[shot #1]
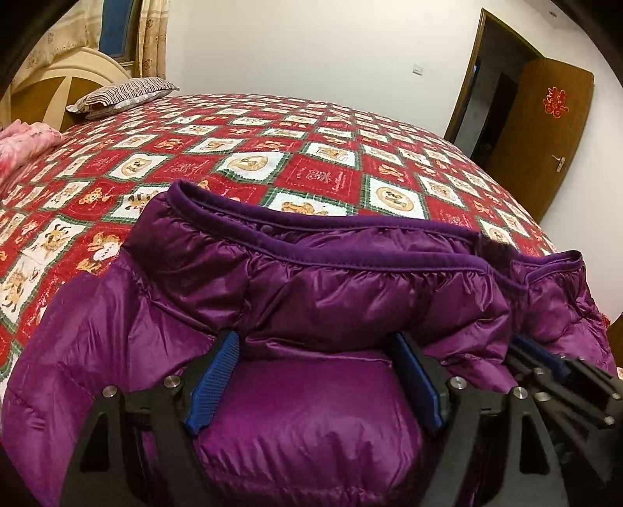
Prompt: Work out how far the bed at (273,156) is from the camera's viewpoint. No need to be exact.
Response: 301 mm

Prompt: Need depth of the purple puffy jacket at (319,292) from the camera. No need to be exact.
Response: 95 mm

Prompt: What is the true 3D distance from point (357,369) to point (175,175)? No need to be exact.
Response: 295 mm

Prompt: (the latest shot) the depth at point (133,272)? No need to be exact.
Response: 104 mm

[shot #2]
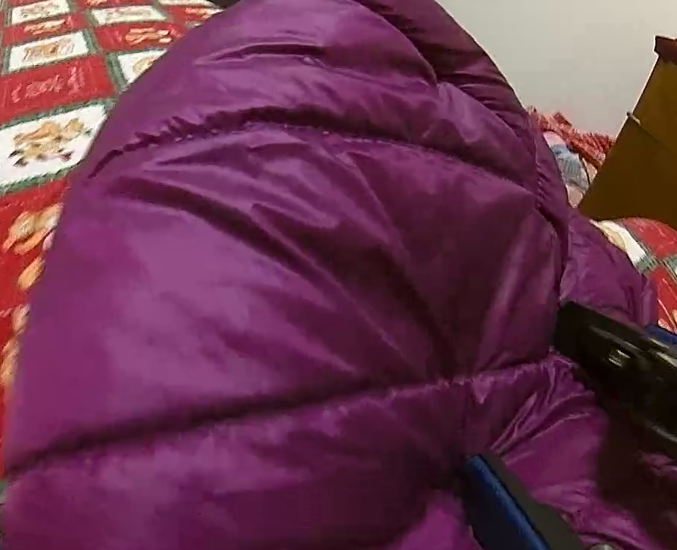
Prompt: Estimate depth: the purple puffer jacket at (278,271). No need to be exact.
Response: 75 mm

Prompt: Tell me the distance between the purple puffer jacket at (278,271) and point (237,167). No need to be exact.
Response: 21 mm

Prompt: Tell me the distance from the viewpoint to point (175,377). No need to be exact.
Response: 63 mm

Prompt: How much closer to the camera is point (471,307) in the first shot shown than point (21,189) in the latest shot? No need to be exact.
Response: 98 mm

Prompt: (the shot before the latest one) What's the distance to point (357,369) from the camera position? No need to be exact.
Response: 93 mm

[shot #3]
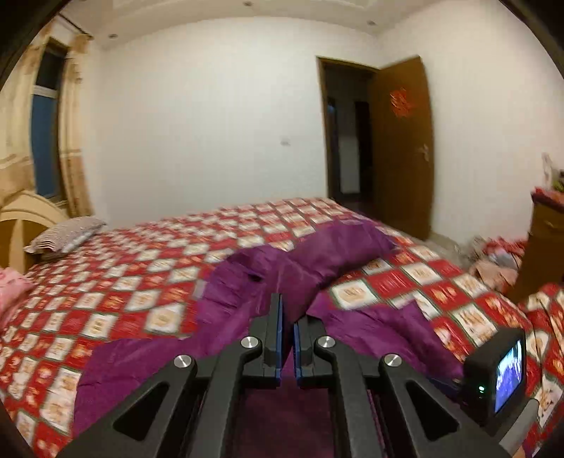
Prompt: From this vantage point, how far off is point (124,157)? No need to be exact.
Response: 1548 mm

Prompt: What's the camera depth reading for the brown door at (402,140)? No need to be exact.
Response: 1957 mm

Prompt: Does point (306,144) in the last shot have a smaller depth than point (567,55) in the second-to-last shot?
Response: no

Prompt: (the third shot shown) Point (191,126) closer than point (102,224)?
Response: no

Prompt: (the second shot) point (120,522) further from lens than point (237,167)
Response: no

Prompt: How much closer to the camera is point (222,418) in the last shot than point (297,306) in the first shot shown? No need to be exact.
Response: 55 mm

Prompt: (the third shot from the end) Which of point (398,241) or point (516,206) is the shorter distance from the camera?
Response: point (398,241)

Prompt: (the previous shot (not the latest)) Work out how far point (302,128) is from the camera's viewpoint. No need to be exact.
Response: 88 mm

